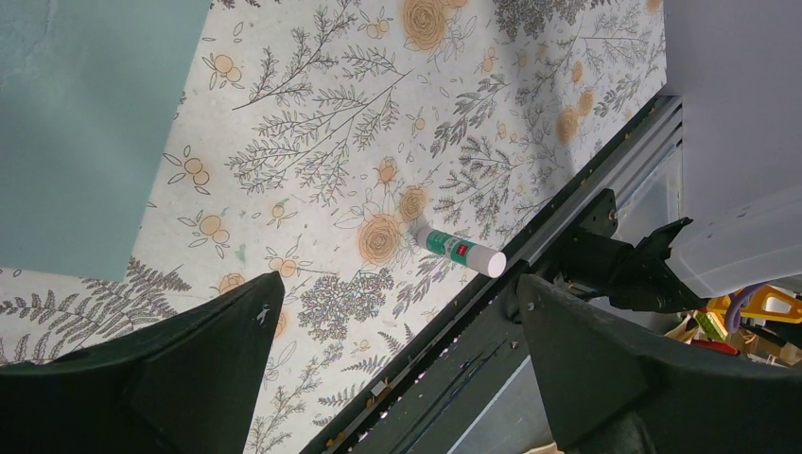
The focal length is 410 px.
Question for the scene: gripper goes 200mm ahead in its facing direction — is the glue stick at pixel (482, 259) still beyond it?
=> No
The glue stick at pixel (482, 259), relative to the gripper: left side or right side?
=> I'm going with right.
